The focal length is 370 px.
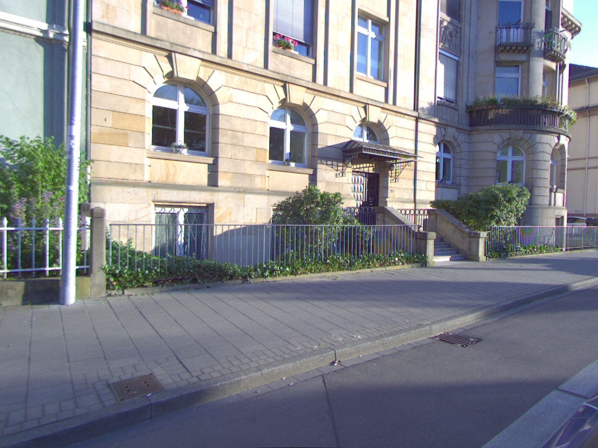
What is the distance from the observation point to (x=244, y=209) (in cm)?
1098

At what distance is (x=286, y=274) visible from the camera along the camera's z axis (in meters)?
7.54

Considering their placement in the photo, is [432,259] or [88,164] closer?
[88,164]

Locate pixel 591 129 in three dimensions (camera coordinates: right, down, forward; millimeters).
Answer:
(23421, -7295, 29717)

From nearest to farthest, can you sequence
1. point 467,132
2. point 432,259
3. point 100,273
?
point 100,273 < point 432,259 < point 467,132

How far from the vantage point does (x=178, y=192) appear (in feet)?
32.3

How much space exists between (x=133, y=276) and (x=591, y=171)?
117 ft

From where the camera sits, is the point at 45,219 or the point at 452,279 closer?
the point at 45,219

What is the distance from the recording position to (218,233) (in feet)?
34.4

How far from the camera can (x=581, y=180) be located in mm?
30306

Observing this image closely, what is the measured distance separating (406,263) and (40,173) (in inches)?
324

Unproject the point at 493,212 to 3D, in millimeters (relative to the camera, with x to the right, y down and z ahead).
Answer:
(6577, -369, 12575)

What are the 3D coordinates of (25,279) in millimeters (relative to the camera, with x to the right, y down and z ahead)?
(-3942, 769, 5353)

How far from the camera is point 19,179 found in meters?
7.17

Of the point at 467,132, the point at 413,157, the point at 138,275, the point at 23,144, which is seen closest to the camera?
the point at 138,275

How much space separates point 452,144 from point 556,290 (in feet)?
35.6

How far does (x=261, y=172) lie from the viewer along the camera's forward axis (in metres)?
11.3

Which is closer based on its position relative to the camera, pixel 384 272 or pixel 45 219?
pixel 45 219

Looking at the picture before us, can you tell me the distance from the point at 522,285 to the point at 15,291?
9167 mm

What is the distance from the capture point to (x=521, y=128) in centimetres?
1696

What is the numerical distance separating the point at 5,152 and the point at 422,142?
45.9 ft

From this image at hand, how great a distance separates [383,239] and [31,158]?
29.8ft

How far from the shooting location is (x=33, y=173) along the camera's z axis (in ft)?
24.1
